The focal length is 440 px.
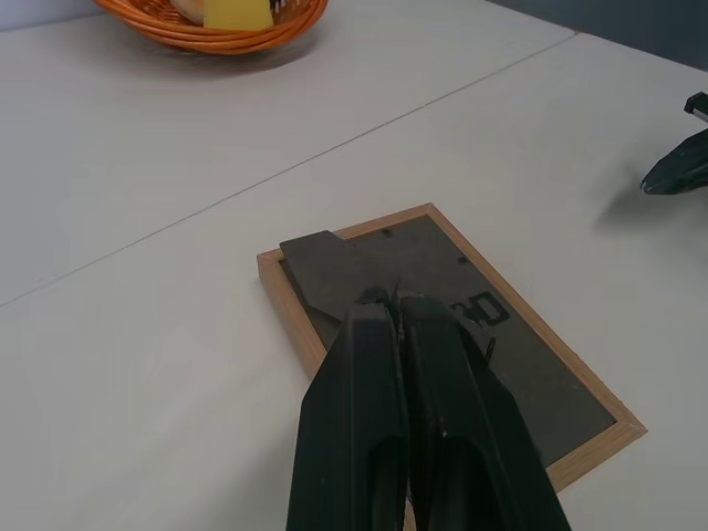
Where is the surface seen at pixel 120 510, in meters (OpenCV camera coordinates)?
(-0.086, 0.089, 0.158)

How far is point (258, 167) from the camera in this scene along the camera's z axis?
12.15 inches

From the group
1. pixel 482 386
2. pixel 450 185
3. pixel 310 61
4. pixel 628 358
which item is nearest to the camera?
pixel 482 386

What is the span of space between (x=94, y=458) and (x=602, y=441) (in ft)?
0.648

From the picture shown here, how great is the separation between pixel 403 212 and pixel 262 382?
126mm

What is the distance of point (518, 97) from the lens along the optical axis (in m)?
0.405

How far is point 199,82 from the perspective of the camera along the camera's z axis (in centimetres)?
37.7

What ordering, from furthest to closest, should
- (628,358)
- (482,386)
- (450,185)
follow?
(450,185), (628,358), (482,386)

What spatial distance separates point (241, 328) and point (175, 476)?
0.233 ft

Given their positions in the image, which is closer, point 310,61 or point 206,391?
point 206,391

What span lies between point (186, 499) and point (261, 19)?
15.02 inches

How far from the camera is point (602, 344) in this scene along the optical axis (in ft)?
0.714

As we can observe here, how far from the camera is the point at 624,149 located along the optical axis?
0.356 m

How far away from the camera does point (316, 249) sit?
214mm

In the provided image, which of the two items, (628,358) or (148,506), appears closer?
(148,506)

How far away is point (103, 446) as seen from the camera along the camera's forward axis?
0.172 m

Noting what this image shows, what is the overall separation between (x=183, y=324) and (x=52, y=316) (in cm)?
6.3

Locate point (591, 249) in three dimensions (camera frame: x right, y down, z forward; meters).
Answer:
(0.149, -0.012, 0.273)

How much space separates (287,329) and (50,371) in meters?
0.106

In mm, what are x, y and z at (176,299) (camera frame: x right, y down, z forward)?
(-92, 16, 225)

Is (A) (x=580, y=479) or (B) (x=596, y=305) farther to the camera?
(B) (x=596, y=305)

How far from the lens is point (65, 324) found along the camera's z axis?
0.208 meters

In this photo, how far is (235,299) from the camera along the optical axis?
227 mm
